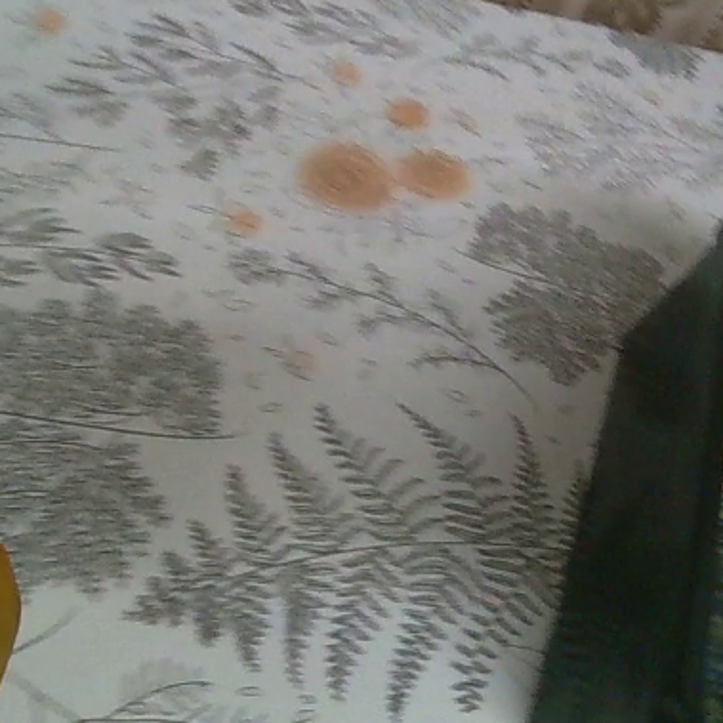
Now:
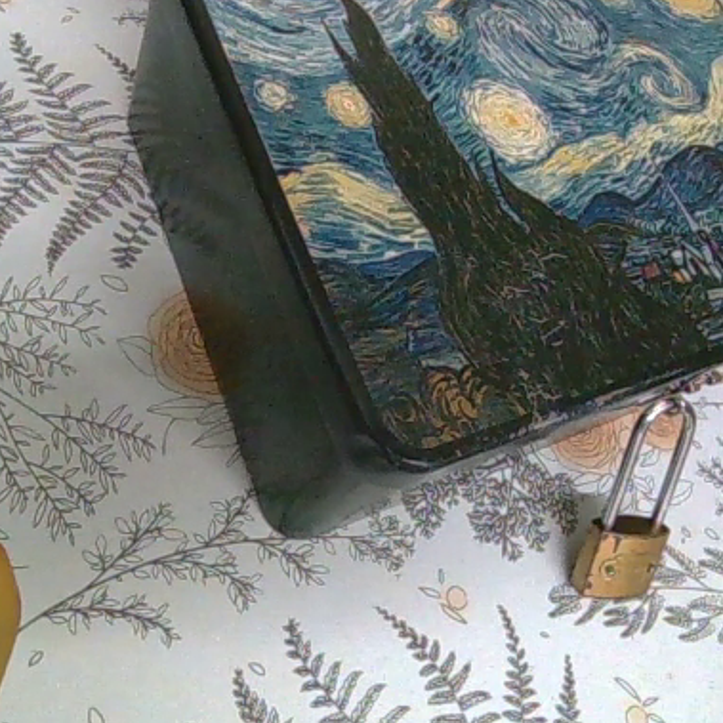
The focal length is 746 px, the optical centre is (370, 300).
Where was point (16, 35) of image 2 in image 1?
[322, 409]
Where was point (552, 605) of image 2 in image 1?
out of view
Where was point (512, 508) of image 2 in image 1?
out of view
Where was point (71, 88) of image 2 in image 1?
[387, 469]
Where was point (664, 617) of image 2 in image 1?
out of view
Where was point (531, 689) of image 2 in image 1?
out of view
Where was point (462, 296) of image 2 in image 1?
out of view
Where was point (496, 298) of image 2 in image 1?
out of view
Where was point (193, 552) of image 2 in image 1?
out of view
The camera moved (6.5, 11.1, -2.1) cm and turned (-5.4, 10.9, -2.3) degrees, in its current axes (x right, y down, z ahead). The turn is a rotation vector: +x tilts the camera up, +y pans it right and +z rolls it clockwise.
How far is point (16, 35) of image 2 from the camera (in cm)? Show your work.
Match in image 1: (322, 409)
Lens distortion: small
Without the rotation = (322, 409) rotated by (5.4, -10.9, 2.3) degrees = (174, 335)
Parallax in y = 335 - 35 = 300 px
Pixels from centre = 335 - 300 = 35 px
Depth = (focal length * move down - pixels from centre * move ahead) / parallax = (746 * 11.1 - 35 * (-2.1)) / 300 = (8280.6 - (-73.5)) / 300 = 8354.1 / 300 = 27.8 cm
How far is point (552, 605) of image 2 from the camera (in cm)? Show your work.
Match in image 1: out of view, so can't triangulate
Depth: about 25.2 cm
